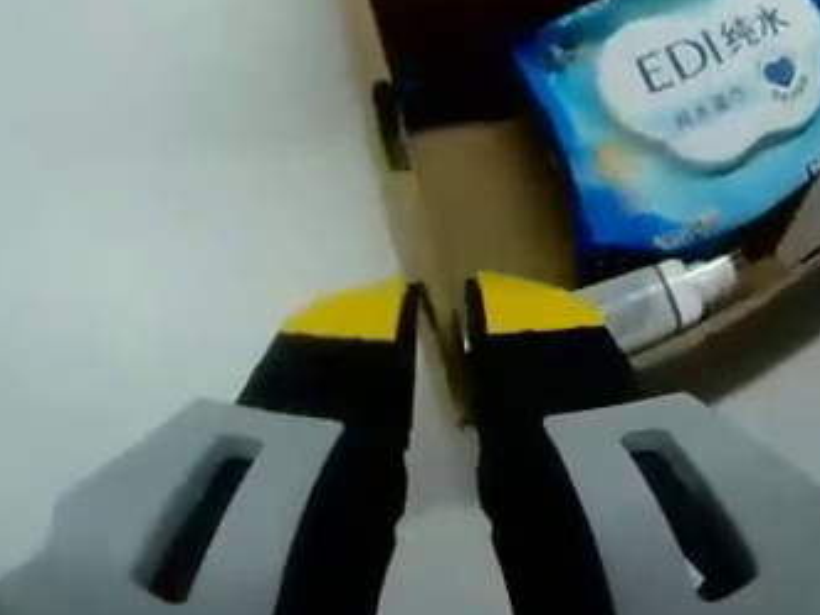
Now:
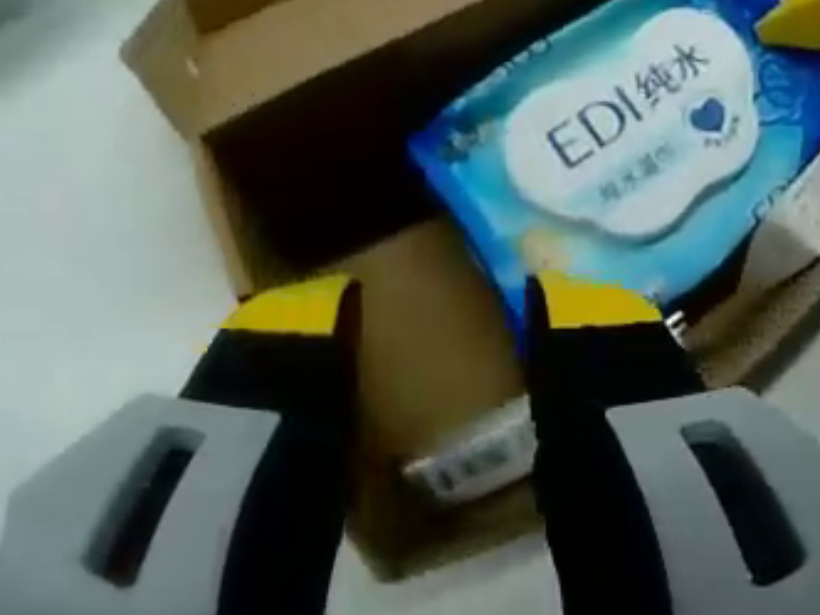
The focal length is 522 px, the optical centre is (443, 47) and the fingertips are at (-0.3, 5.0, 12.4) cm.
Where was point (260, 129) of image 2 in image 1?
out of view
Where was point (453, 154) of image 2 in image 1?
[551, 65]
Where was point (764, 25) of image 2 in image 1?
out of view
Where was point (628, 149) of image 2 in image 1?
[705, 86]
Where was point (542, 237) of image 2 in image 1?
[615, 152]
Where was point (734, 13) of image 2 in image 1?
out of view
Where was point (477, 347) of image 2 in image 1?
[543, 235]
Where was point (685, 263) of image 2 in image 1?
[740, 199]
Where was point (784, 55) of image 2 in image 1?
out of view
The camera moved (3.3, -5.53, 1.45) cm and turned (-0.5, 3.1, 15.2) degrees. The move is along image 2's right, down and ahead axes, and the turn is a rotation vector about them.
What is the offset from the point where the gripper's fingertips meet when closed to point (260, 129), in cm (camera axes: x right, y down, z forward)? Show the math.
Match in image 1: out of view, so can't triangulate
Depth ≈ 17.5 cm
Right of the camera ≈ -6.5 cm
Down from the camera ≈ 2.9 cm
From the fingertips = (right, down, depth) - fingertips = (-6.5, 2.9, 17.5) - (-0.3, 5.0, 12.4) = (-6.2, -2.1, 5.1) cm
If I closed now, would that point be between the fingertips? no
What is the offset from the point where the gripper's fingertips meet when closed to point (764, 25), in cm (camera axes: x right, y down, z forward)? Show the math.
Match in image 1: out of view, so can't triangulate
Depth ≈ 19.4 cm
Right of the camera ≈ 13.8 cm
Down from the camera ≈ -0.9 cm
From the fingertips = (right, down, depth) - fingertips = (13.8, -0.9, 19.4) - (-0.3, 5.0, 12.4) = (14.1, -5.9, 7.0) cm
If I closed now, would that point be between the fingertips? no
